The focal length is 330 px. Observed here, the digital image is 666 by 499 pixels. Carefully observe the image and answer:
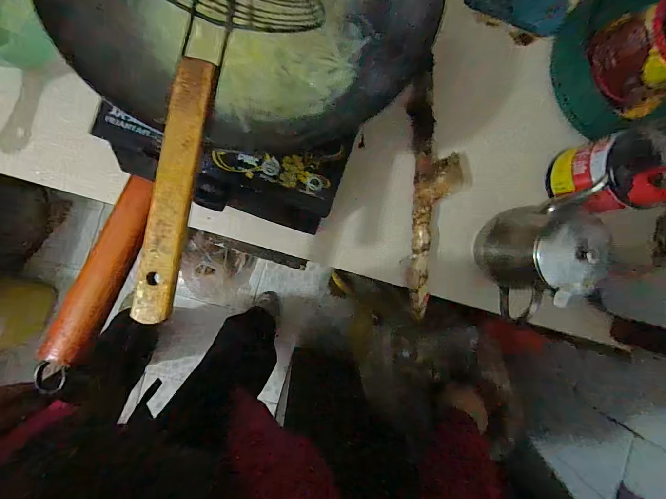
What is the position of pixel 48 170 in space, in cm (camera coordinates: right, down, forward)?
(-44.5, -12.5, 53.4)

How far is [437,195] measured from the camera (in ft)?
1.633

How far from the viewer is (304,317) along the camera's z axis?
49.44 inches

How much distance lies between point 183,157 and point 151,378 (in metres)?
1.088

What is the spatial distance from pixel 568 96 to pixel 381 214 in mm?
358

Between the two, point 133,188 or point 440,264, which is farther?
point 440,264

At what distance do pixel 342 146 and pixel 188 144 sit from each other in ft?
0.682

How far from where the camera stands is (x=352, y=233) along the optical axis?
562 mm

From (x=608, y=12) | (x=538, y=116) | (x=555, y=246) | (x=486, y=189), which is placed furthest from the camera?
(x=486, y=189)

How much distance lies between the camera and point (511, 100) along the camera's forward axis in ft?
1.888

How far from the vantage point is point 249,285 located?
1.205 metres

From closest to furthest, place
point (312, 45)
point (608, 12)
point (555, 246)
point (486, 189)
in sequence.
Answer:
point (312, 45), point (555, 246), point (608, 12), point (486, 189)

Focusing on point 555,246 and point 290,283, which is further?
point 290,283

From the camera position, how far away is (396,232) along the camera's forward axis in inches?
20.85

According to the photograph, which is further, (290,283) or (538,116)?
(290,283)

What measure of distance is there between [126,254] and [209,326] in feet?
3.240

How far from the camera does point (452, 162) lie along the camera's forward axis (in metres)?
0.495

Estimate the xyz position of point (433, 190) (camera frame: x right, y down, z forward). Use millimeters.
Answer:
(153, -89, 498)

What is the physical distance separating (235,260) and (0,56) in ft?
2.592

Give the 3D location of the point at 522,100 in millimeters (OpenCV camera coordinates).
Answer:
(332, -261, 565)

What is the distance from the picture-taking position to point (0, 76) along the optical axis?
0.449 m

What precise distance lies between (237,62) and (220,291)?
37.52 inches

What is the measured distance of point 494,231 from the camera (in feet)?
1.589
